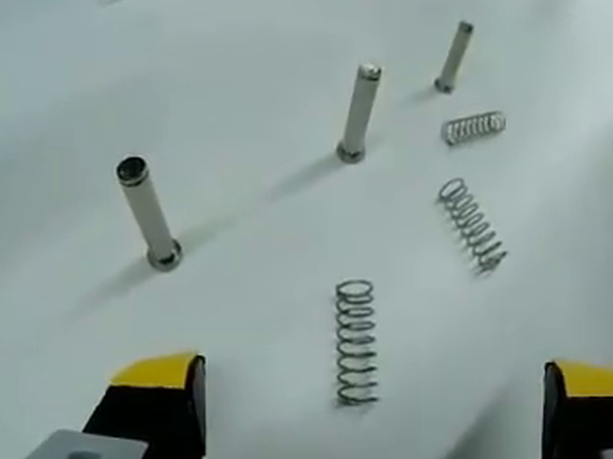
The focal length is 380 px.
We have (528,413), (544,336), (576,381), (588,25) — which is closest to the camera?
(576,381)

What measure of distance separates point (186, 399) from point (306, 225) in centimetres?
10.9

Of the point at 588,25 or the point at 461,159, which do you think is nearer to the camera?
the point at 461,159

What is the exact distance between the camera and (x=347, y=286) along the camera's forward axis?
16.7cm

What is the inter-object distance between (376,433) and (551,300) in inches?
4.47

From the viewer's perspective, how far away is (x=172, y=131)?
0.709 ft

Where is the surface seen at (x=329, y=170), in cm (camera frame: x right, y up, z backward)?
(1.2, 3.2, -20.6)

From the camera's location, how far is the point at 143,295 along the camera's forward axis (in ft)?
0.514

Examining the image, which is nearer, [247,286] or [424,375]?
[424,375]

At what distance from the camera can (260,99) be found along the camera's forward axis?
9.44 inches

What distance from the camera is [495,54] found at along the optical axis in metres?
0.321

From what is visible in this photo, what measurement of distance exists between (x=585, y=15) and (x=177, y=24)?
783 mm

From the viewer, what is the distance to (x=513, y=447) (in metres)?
0.123

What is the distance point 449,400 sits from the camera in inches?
5.39

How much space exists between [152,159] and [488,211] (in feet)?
0.639

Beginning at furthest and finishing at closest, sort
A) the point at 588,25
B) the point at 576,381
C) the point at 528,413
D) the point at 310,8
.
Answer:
1. the point at 588,25
2. the point at 310,8
3. the point at 528,413
4. the point at 576,381

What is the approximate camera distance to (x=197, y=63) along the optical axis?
26.1 centimetres

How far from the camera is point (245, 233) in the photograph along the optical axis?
0.180 m

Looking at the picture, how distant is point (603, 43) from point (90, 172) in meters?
0.729

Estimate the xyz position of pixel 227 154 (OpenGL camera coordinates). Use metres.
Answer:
(-0.045, 0.041, -0.208)

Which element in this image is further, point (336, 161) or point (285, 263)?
point (336, 161)

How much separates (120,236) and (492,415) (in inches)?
7.38

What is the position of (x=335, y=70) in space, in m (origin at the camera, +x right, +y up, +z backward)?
(0.019, 0.119, -0.267)
